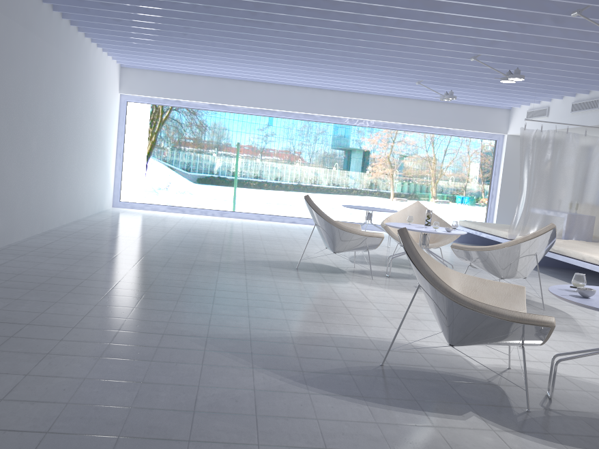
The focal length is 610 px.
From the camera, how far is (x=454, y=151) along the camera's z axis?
12932 millimetres

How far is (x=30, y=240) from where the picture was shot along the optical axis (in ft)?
20.4

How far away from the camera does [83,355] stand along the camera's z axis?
293 cm

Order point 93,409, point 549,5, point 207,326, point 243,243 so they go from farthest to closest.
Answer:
point 243,243, point 549,5, point 207,326, point 93,409

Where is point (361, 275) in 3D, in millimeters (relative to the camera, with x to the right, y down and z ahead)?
(622, 517, 6127)

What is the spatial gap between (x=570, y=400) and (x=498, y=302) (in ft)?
2.07

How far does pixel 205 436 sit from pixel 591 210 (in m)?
7.74

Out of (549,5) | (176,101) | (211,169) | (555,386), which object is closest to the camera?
(555,386)

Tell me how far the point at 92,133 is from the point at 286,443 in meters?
7.49

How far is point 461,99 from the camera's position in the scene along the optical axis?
10634 millimetres

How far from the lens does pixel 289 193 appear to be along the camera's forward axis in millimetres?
12662

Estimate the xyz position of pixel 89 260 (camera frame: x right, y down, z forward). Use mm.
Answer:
(-1900, 327, 5430)

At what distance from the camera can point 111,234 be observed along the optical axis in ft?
23.9

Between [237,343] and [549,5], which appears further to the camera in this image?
[549,5]

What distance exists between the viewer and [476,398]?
293cm

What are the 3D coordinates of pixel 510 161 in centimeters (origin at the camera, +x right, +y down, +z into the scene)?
(388, -117, 1124)

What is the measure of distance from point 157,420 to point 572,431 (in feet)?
5.78

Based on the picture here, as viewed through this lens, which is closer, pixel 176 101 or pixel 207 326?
pixel 207 326

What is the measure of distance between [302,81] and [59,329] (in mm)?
7759

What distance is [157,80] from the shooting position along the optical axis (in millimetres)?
10443

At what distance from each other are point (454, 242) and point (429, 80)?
311 cm

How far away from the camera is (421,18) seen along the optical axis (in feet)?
18.2

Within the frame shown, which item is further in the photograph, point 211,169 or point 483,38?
point 211,169
